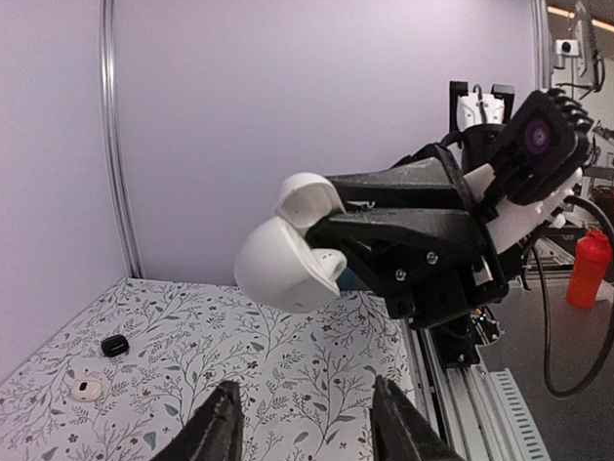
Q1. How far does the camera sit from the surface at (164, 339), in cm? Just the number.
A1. 57.2

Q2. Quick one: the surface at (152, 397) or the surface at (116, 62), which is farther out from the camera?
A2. surface at (116, 62)

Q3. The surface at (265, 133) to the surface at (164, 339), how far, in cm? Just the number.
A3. 47.4

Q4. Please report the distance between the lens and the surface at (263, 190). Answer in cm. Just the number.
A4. 74.6

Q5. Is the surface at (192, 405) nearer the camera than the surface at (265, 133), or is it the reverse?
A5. surface at (192, 405)

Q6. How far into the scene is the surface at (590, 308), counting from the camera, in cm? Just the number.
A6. 55.3

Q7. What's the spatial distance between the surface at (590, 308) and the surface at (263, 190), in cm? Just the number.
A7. 81.2

